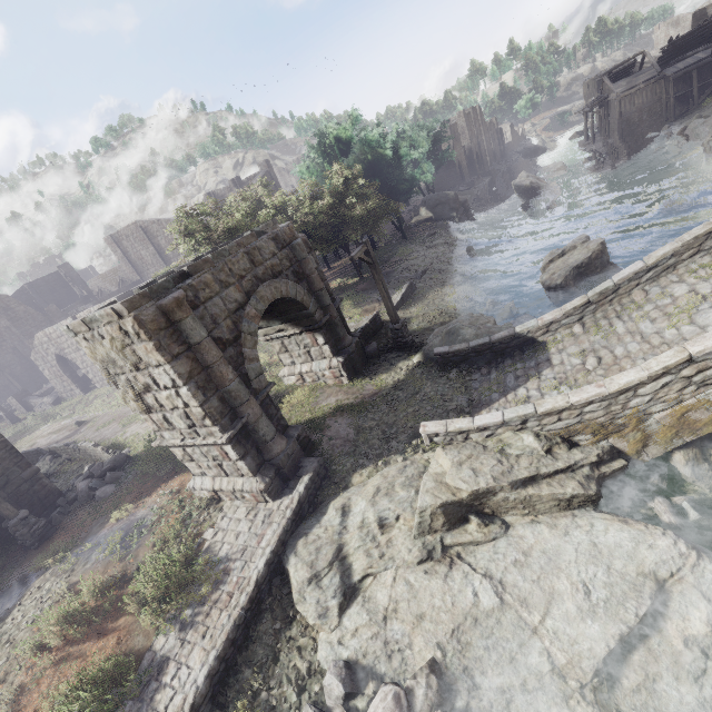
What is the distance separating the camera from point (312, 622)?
7.04 meters

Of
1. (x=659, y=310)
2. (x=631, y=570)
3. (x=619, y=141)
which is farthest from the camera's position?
(x=619, y=141)

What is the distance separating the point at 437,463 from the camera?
8.67 meters

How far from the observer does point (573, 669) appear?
573cm

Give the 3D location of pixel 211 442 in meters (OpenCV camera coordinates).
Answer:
(-3.56, 2.13, 8.79)

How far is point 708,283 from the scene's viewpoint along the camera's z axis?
26.4 feet

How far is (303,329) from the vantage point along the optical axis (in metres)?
13.2

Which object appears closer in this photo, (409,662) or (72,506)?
(409,662)

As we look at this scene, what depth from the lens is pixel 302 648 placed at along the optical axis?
682 cm

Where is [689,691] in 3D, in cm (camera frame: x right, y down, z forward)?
(504, 508, 539)

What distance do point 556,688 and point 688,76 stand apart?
6950 centimetres

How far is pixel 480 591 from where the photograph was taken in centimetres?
668

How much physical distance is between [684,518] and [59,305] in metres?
71.1

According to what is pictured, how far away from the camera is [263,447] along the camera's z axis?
970 centimetres

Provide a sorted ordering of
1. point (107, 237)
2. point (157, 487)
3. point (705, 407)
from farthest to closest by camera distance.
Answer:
point (107, 237) > point (157, 487) > point (705, 407)

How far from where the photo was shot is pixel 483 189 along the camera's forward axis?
60.4 metres

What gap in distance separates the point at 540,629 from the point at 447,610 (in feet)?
5.06

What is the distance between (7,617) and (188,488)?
203 inches

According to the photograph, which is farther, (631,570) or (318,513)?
(318,513)

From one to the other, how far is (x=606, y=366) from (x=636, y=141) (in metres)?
57.3

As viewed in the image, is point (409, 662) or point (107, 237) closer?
point (409, 662)

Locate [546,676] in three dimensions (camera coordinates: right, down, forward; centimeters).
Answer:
(311, 523, 580)

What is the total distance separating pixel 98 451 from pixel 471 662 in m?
16.8
